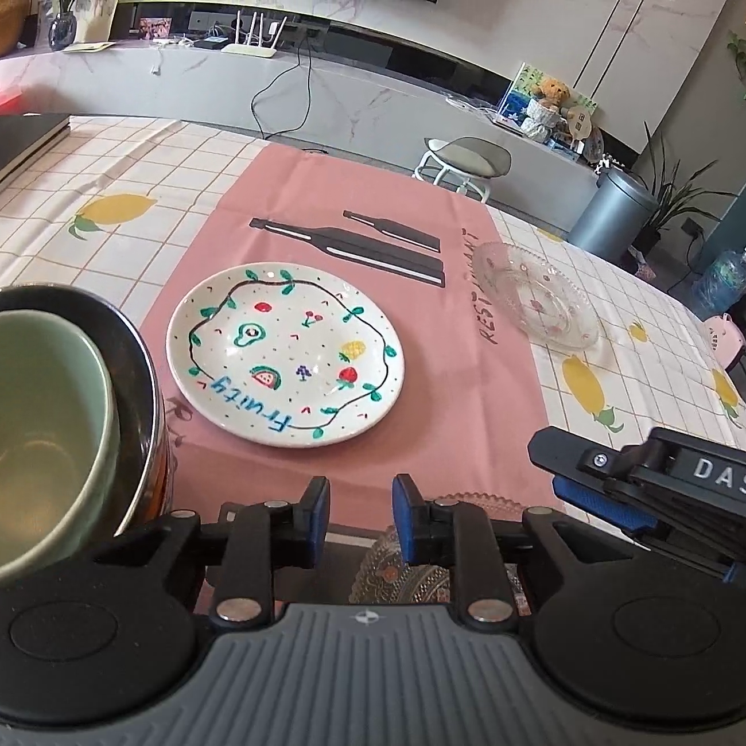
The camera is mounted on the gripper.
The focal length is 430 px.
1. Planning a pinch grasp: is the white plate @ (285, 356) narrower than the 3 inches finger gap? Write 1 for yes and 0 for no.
0
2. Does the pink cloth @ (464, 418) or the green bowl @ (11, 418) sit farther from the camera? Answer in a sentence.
Of the pair the pink cloth @ (464, 418) and the green bowl @ (11, 418), the one farther out is the pink cloth.
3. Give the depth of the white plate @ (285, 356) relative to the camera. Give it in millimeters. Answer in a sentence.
Along the camera's viewing axis, the white plate @ (285, 356) is 253 millimeters out.
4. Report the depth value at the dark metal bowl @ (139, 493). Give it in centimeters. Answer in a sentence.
The dark metal bowl @ (139, 493) has a depth from the camera of 9.7 centimeters.
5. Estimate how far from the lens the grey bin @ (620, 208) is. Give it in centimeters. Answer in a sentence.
Seen from the camera, the grey bin @ (620, 208) lies at a depth of 131.6 centimeters.
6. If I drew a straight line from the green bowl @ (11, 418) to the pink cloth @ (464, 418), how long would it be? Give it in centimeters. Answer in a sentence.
The real-world distance between the green bowl @ (11, 418) and the pink cloth @ (464, 418) is approximately 25.0 centimeters.
